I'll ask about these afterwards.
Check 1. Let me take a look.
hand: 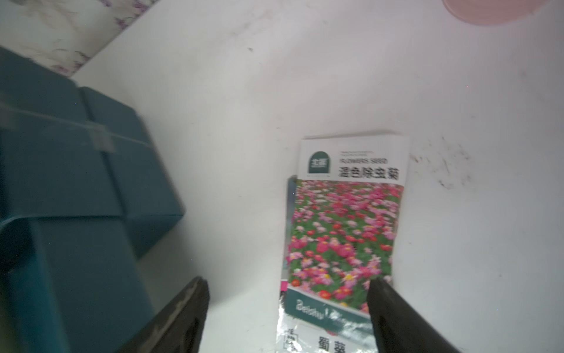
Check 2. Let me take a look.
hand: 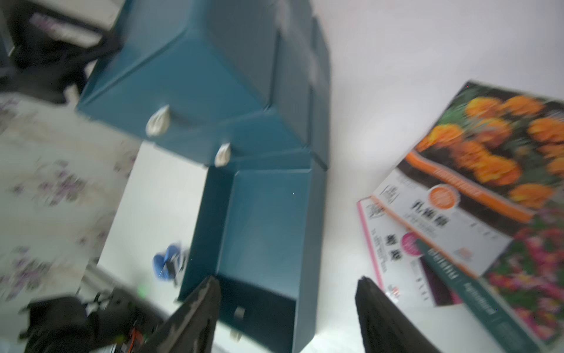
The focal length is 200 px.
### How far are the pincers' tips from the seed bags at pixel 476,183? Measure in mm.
227 millimetres.

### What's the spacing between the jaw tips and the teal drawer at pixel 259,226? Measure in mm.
223 millimetres.

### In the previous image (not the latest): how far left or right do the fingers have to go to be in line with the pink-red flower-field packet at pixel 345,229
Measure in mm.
Right: 60 millimetres.

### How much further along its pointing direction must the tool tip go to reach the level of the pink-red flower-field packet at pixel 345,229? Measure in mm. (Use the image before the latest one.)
88 millimetres.

